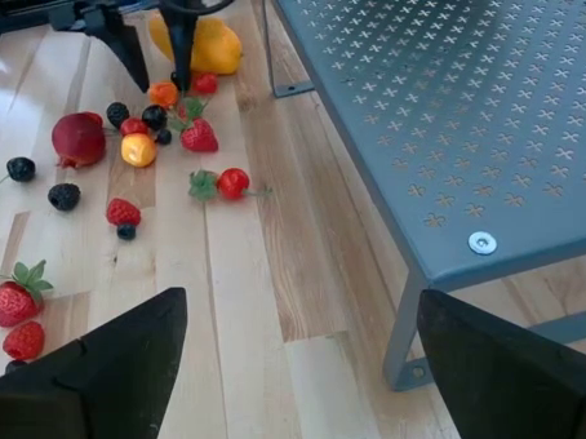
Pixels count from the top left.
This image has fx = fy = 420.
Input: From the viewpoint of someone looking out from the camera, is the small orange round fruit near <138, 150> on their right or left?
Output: Left
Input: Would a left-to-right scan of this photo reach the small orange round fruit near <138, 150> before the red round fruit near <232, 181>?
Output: Yes
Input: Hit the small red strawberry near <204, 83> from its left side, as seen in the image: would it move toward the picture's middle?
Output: Yes
